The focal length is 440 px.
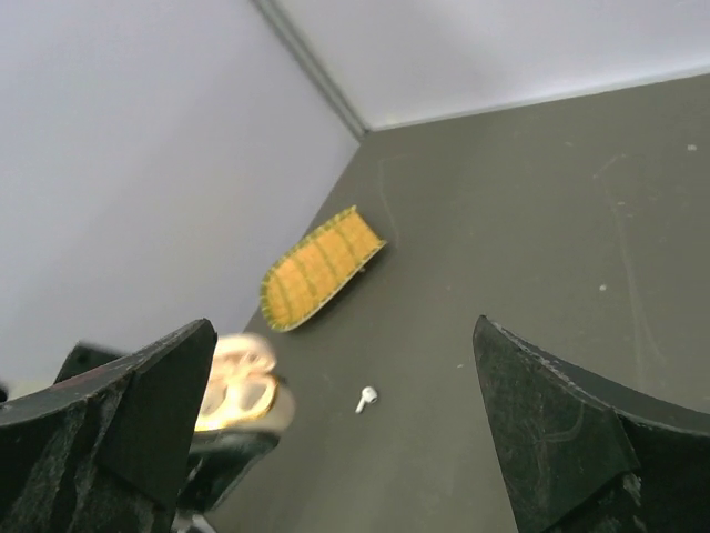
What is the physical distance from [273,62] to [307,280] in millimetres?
408

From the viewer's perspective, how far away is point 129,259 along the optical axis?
0.649m

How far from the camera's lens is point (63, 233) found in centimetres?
59.0

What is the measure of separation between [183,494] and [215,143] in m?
0.612

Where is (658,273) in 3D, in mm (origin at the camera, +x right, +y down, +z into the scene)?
(281, 3, 399)

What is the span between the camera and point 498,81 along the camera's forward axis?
678 millimetres

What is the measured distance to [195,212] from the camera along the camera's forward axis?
0.712 meters

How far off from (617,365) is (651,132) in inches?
11.49

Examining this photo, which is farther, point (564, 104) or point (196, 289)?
point (196, 289)

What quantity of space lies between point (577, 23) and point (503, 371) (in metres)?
0.598

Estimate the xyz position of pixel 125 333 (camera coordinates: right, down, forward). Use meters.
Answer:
(-0.348, 0.097, 0.656)

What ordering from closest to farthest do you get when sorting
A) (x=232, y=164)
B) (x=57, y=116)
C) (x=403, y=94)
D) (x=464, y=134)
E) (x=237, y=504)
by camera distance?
(x=237, y=504), (x=57, y=116), (x=464, y=134), (x=232, y=164), (x=403, y=94)

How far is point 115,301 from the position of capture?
2.108 feet

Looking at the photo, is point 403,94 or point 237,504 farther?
point 403,94

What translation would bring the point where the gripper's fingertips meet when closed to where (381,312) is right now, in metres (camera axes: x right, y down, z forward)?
(0.038, 0.036, 0.427)

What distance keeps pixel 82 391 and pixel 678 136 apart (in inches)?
23.11

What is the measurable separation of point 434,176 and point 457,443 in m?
0.413

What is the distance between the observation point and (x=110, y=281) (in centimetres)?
63.4

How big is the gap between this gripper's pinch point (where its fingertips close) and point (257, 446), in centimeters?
9.9

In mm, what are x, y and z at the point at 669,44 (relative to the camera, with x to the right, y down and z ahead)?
(379, -271, 518)

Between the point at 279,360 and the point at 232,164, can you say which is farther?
the point at 232,164

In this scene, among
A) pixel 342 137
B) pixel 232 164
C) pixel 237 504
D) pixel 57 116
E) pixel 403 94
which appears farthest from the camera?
pixel 342 137

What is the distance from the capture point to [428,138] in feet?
2.472

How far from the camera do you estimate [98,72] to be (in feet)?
1.967

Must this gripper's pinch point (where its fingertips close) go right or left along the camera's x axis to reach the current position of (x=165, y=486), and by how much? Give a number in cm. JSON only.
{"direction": "left", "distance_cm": 4.5}

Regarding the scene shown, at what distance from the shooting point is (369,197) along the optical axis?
75.1 cm

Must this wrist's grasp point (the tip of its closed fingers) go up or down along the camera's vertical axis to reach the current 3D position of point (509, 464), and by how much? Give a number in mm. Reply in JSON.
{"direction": "down", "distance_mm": 32}
